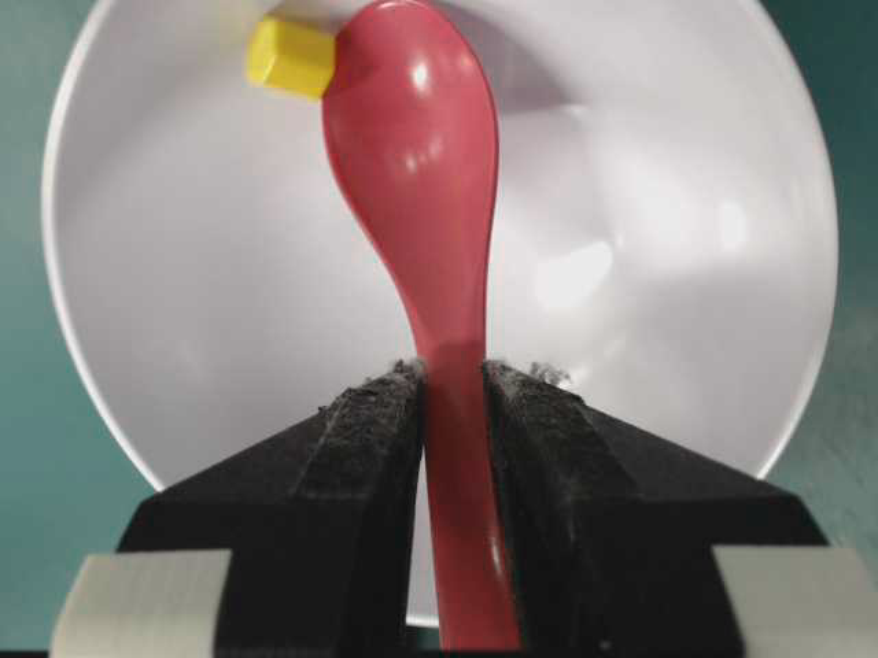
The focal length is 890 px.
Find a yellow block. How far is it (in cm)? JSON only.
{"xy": [291, 55], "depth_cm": 18.5}
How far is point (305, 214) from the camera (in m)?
0.222
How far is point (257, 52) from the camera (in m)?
0.188
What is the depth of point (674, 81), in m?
0.182
